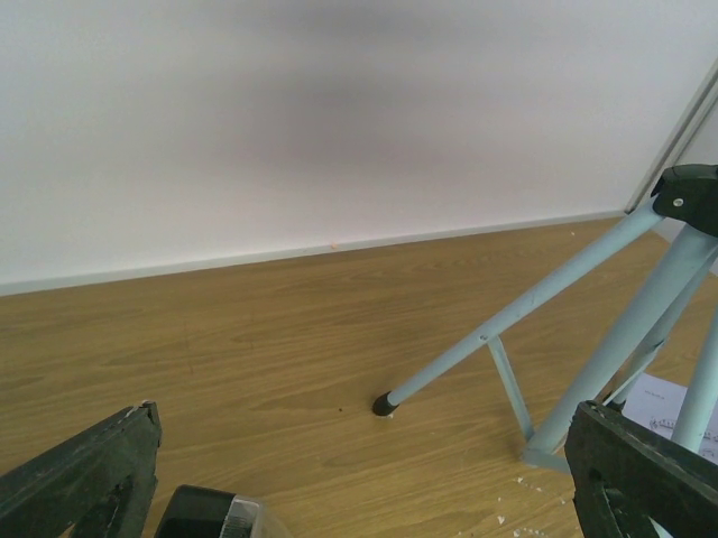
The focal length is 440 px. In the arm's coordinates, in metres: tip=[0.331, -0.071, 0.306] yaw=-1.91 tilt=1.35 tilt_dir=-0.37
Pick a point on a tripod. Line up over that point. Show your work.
Tripod: at (684, 195)
Going straight down, the gripper lands: below the image
Gap right in the image ≈ 0.170 m
Gap up in the image ≈ 0.148 m
Image right, in the arm's axes = (cos(yaw), sin(yaw)) = (cos(-1.91), sin(-1.91)) = (-0.333, -0.943)
Image up, in the arm's axes = (-sin(yaw), cos(yaw)) = (0.943, -0.333)
Move = gap right × image right + gap up × image up = 0.170 × (-0.333, -0.943) + 0.148 × (0.943, -0.333) = (0.083, -0.210) m
Target = tip + move = (0.331, -0.071) + (0.083, -0.210) = (0.414, -0.281) m
Distance to move = √(0.083² + (-0.210)²) = 0.226 m
Lined up already (within 0.02 m)? 0.226 ≥ 0.02, so no
